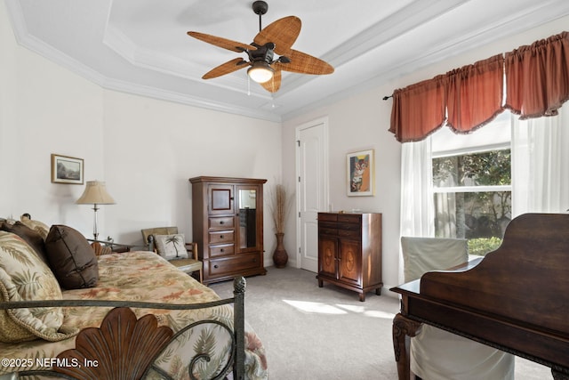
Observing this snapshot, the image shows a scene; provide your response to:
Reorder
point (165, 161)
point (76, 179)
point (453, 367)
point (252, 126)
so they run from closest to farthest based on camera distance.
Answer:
point (453, 367) < point (76, 179) < point (165, 161) < point (252, 126)

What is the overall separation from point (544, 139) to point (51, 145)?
185 inches

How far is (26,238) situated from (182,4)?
2.21m

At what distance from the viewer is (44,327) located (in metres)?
1.00

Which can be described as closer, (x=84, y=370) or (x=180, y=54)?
(x=84, y=370)

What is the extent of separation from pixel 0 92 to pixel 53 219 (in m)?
1.42

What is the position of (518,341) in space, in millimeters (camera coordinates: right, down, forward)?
(817, 527, 942)

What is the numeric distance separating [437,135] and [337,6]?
173 centimetres

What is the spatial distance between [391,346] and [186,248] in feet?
9.19

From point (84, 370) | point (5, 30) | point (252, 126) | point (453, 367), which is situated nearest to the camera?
point (84, 370)

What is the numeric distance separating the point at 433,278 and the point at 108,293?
1.71 m

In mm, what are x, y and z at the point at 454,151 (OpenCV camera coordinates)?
(1836, -412, 2914)

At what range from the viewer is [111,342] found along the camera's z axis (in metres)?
1.02

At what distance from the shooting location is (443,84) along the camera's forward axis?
282cm

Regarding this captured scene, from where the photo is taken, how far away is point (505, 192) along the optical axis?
8.41ft

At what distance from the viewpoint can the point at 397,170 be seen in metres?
3.32

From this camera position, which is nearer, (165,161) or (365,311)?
(365,311)

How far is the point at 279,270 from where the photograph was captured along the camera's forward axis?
471 centimetres

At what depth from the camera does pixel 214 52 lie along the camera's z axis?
324 cm

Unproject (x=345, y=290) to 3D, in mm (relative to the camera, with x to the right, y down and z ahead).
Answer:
(806, 1330, 3578)

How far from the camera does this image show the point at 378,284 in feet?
11.2

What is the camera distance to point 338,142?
4.13 meters

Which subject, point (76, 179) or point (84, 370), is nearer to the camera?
point (84, 370)
